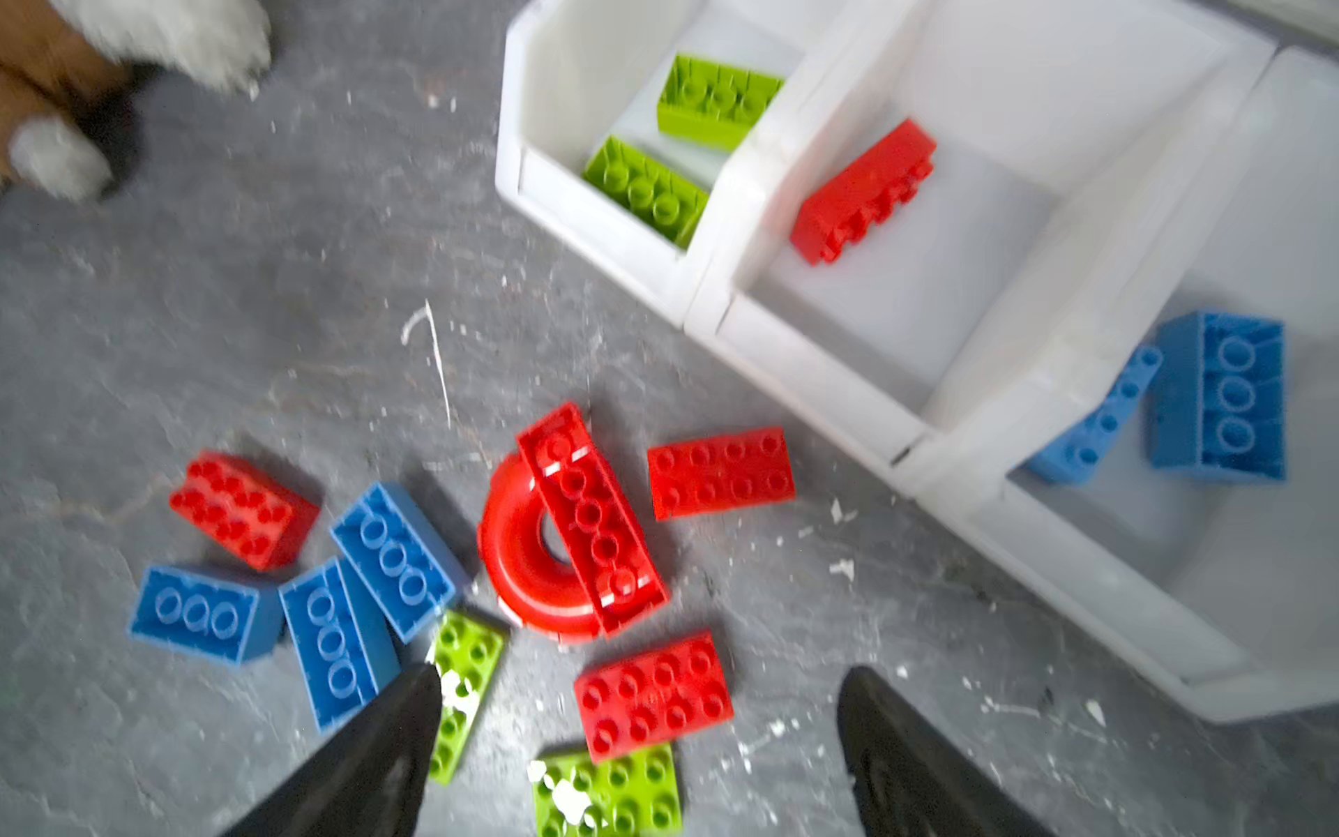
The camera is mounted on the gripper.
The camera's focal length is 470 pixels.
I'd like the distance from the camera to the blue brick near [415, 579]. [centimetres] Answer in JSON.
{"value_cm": 22.1}
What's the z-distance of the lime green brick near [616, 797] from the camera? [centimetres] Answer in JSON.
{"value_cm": 20.2}
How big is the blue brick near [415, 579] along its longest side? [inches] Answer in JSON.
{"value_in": 2.6}
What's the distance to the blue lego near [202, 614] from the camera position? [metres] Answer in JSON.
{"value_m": 0.231}
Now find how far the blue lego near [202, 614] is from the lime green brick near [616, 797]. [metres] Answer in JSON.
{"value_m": 0.217}
